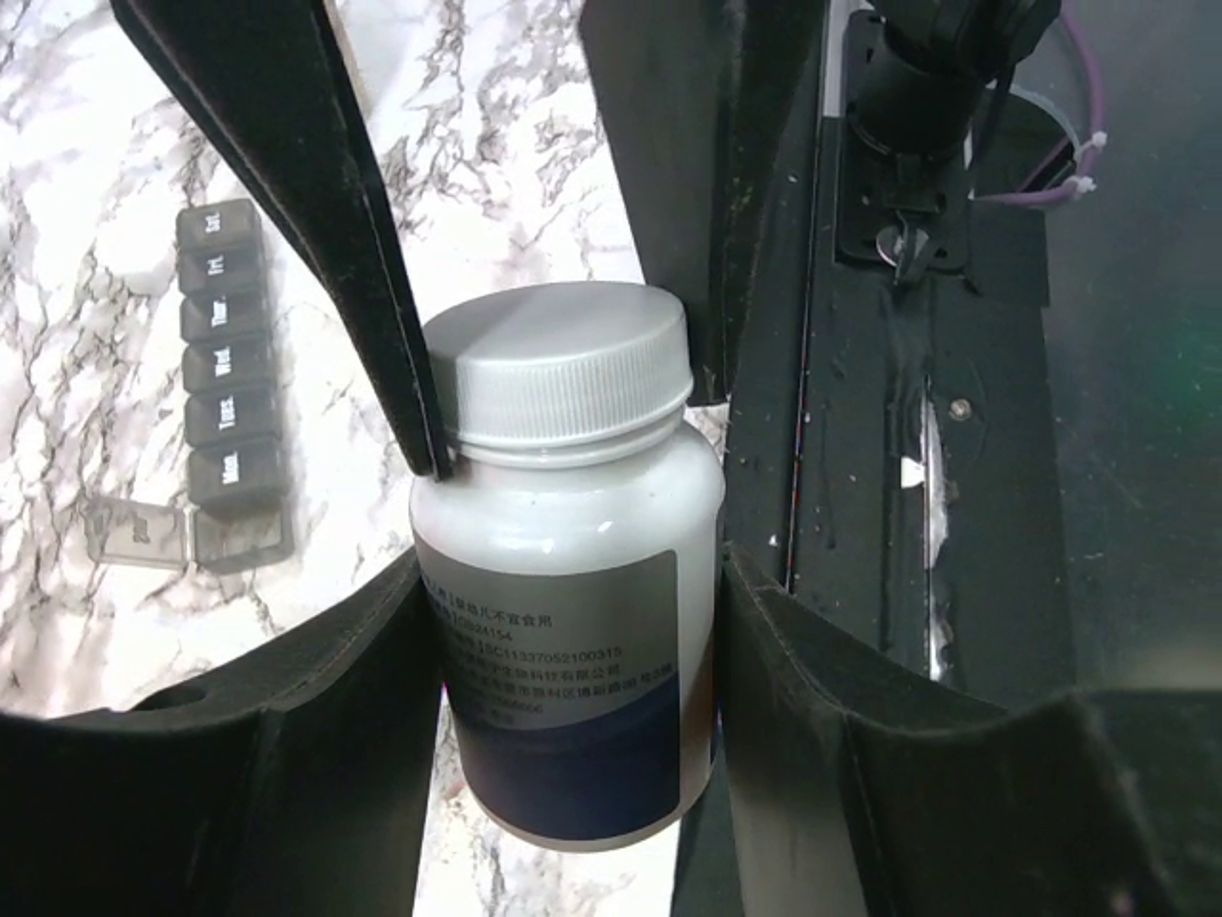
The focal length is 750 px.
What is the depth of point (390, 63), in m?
0.465
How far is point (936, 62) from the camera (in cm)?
36.8
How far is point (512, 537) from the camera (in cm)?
10.0
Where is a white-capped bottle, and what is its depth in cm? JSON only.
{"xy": [569, 574], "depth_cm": 9.9}
